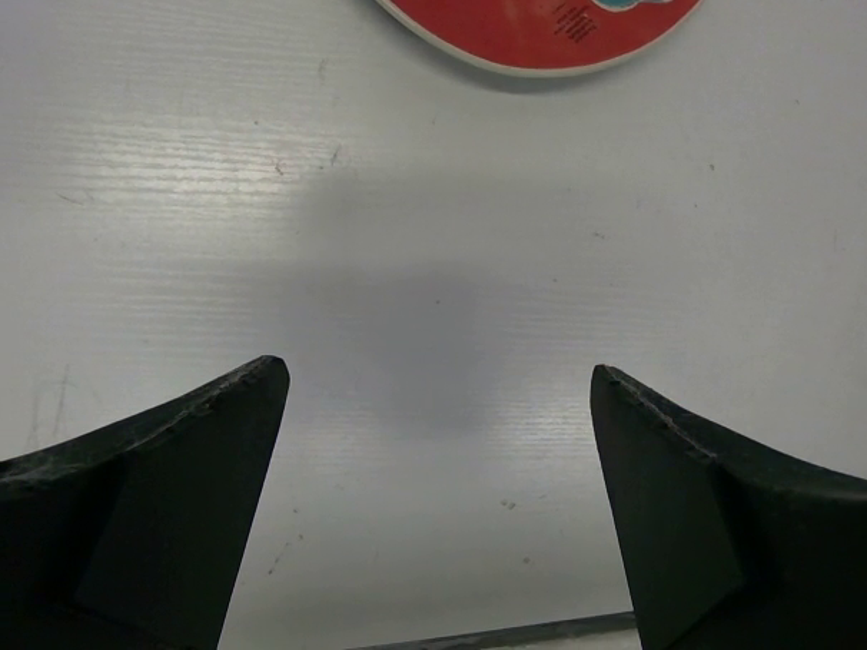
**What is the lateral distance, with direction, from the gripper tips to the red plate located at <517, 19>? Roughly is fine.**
right: 0.03 metres

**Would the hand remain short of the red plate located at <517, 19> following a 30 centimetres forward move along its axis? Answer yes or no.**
no

